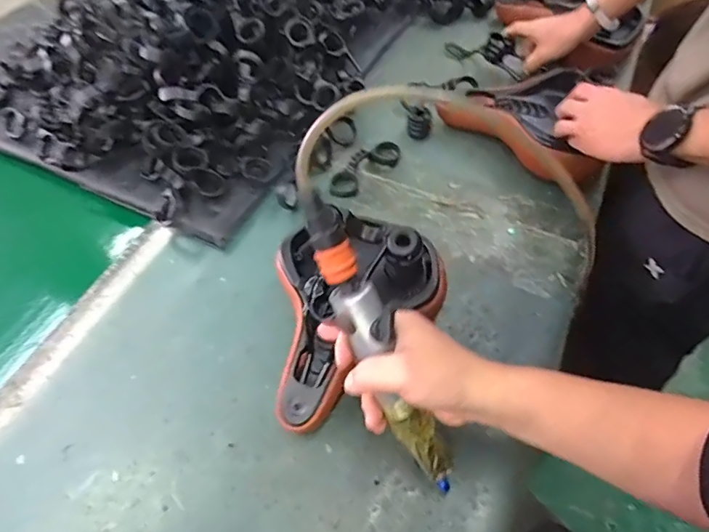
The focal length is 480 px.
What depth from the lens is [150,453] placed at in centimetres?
48.1

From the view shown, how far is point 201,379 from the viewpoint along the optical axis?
20.43 inches

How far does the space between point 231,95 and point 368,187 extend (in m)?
0.241

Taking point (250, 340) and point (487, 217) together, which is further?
point (487, 217)

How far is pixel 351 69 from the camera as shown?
76.4 cm

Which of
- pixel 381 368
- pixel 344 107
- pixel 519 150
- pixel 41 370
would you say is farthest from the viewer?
pixel 519 150

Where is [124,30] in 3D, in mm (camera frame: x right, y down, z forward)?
(-316, -323, 654)

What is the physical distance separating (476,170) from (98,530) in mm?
620

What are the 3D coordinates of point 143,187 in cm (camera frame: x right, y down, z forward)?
(-29.3, -11.0, 66.3)

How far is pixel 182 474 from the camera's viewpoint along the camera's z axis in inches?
18.49

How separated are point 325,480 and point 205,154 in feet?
1.412

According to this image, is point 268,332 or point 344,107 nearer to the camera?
point 344,107

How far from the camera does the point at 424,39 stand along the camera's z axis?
894mm

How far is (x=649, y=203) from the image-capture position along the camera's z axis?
597 millimetres

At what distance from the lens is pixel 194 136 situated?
65.0cm

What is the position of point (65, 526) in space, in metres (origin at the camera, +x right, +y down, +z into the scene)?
(-0.269, 0.242, 0.443)

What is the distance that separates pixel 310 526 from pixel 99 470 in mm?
217

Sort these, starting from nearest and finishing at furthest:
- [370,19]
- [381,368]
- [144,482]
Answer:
[381,368] → [144,482] → [370,19]

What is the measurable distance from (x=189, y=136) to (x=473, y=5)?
24.03 inches

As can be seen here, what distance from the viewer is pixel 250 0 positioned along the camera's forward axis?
70.5cm

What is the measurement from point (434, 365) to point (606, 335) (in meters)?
0.443

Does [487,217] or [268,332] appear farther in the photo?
[487,217]

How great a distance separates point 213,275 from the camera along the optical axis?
0.599 metres
